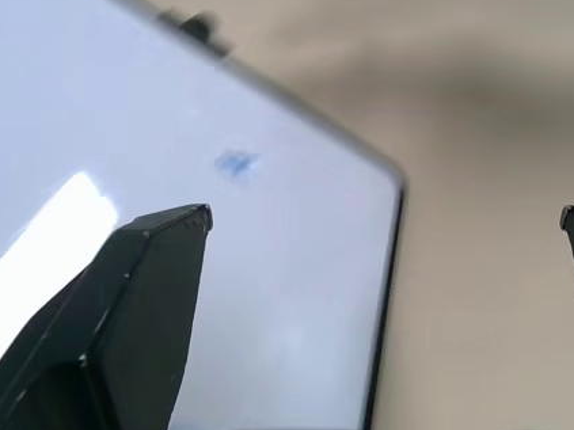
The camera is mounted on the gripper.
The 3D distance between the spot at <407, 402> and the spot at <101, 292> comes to 15 cm.
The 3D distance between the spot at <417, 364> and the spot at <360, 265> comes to 5 cm.
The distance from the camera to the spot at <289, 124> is 26 cm.
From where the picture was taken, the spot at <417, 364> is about 20 cm away.
